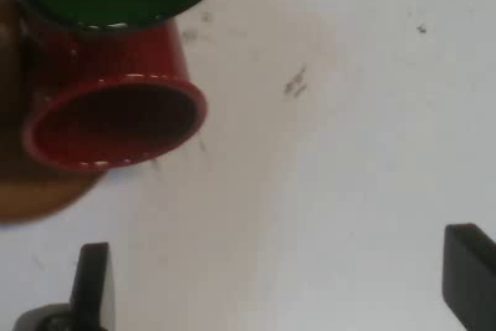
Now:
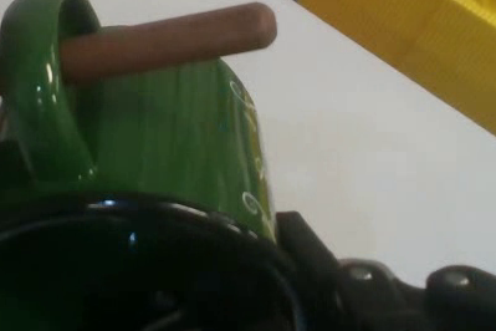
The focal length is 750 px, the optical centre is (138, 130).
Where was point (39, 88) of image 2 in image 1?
out of view
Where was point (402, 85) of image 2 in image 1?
out of view
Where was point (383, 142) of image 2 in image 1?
out of view
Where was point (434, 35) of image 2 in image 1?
out of view
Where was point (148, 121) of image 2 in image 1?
out of view
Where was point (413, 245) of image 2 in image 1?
out of view
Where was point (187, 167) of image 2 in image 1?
out of view
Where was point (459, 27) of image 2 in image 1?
out of view
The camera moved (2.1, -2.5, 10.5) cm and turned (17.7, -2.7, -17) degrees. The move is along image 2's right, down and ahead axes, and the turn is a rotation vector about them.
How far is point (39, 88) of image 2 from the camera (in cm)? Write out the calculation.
Match in image 1: out of view, so can't triangulate
Depth ≈ 13.5 cm
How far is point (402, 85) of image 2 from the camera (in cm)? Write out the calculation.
Match in image 1: out of view, so can't triangulate
Depth ≈ 59.1 cm
